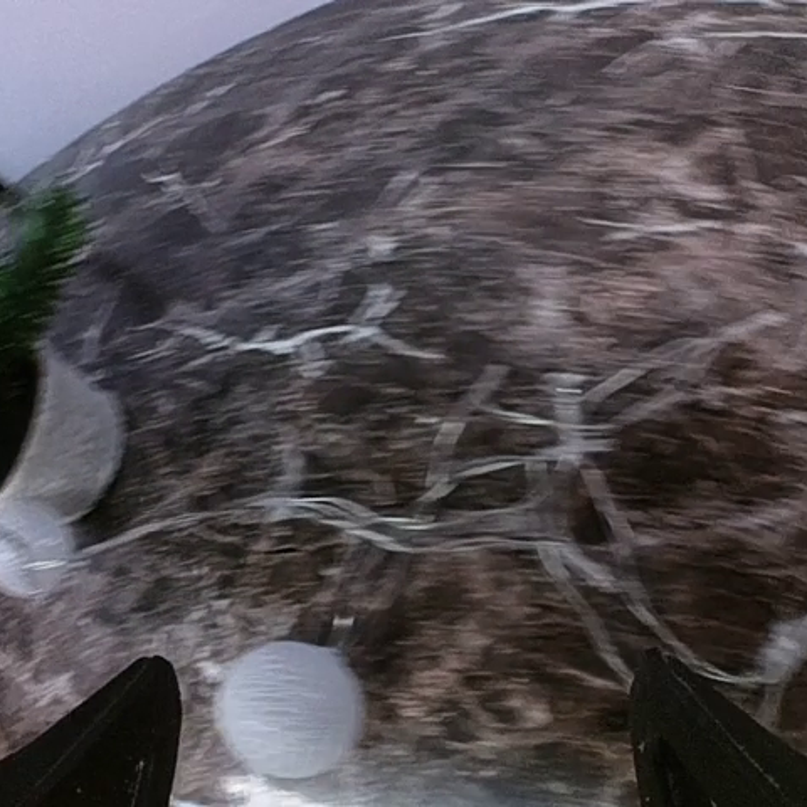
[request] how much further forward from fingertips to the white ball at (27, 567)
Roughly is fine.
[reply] 13 centimeters
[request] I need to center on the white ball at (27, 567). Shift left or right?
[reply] left
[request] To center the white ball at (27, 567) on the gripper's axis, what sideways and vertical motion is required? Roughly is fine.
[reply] left by 20 centimeters, then down by 10 centimeters
